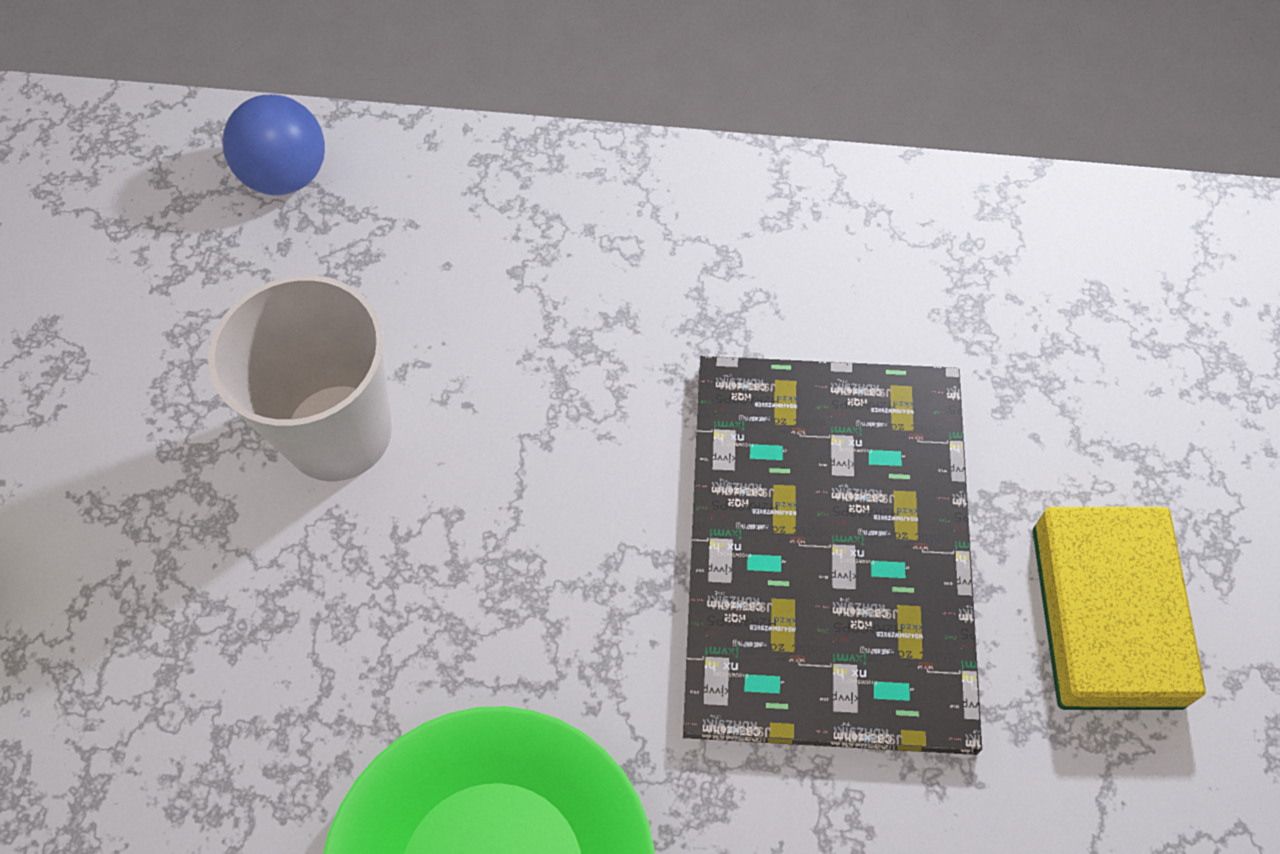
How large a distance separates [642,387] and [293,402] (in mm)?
186

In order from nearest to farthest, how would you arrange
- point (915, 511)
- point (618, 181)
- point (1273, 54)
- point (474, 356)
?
1. point (915, 511)
2. point (474, 356)
3. point (618, 181)
4. point (1273, 54)

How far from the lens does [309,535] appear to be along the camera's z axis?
2.159ft

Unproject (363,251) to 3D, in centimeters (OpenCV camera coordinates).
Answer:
(-15.9, -10.1, 73.7)

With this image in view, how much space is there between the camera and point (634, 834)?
22.58 inches

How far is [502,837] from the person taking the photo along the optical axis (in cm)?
58.6

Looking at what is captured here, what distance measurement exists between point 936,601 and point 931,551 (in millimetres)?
26

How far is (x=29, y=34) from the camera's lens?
1.885 m

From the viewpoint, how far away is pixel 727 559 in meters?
0.636

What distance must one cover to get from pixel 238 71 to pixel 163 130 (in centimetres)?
115.6

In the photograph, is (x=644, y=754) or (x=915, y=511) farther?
(x=915, y=511)

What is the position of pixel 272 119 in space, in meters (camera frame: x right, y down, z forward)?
(-0.203, -0.170, 0.710)

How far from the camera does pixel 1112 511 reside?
2.063 feet

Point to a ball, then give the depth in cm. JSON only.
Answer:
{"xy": [273, 144], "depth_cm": 70.9}

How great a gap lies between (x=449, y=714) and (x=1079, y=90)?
1532 mm

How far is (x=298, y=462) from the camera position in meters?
0.646

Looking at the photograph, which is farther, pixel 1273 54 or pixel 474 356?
pixel 1273 54

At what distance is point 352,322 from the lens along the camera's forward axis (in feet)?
2.098

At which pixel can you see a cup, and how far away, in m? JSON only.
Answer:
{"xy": [307, 373], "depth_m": 0.677}
